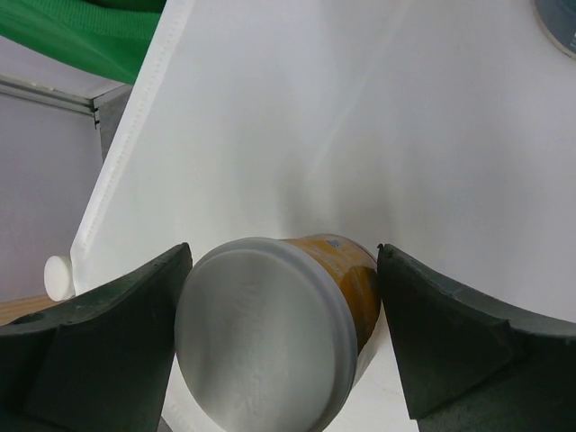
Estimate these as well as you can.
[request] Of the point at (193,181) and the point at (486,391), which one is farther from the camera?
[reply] the point at (193,181)
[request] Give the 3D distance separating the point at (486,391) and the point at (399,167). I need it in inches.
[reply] 4.1 inches
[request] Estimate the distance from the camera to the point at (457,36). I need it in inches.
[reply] 5.7 inches
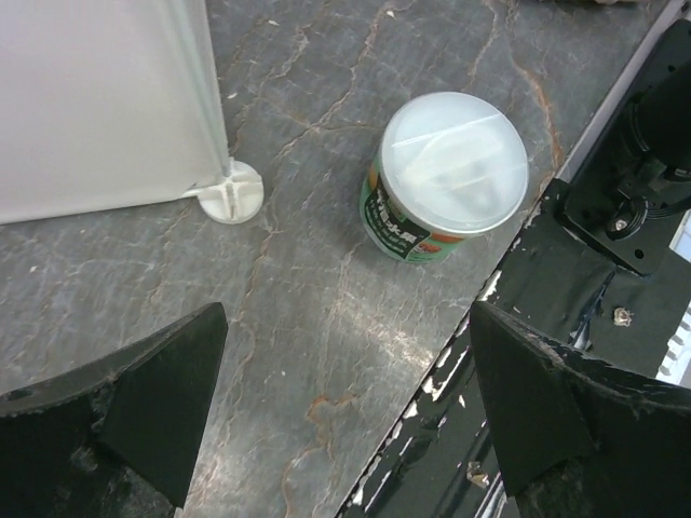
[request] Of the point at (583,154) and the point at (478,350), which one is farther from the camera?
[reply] the point at (583,154)
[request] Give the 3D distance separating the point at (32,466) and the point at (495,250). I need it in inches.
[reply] 9.2 inches
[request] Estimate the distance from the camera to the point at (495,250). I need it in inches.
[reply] 10.0 inches
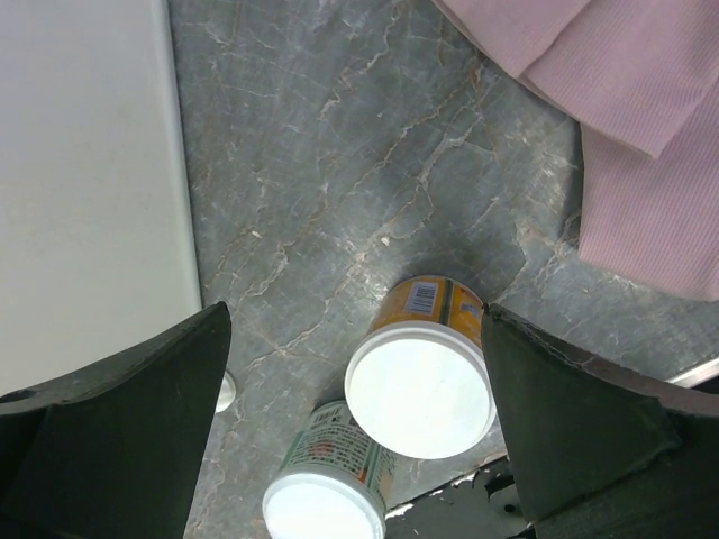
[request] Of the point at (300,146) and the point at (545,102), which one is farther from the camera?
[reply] the point at (300,146)
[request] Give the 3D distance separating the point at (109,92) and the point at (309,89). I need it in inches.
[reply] 3.7 inches
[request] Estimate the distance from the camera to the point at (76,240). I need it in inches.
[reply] 7.5 inches
